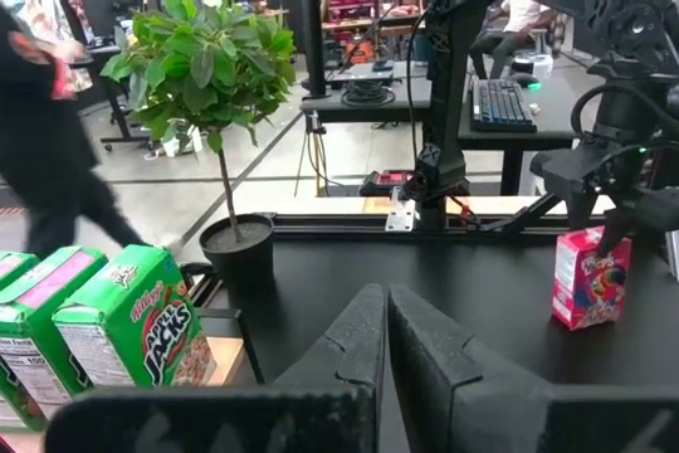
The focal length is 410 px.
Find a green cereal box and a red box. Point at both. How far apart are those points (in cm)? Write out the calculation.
Green cereal box: pixel (13, 318), depth ~ 24.3 cm
Red box: pixel (589, 276), depth ~ 50.2 cm
Difference across the image ~ 50.1 cm
Depth difference = 50.2 - 24.3 = 25.9 cm
Straight-line distance = sqrt(difference across the image**2 + depth difference**2) = sqrt(50.1**2 + 25.9**2) = 56.4 cm
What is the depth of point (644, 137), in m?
0.414
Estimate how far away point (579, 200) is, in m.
0.488
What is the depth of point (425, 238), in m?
0.750
